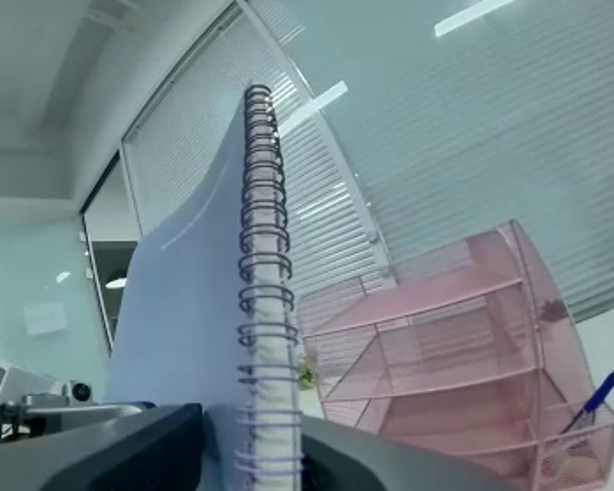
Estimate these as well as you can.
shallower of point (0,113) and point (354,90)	Point (354,90).
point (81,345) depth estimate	133.6 cm.
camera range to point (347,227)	82.3 cm.
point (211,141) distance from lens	107.7 cm.
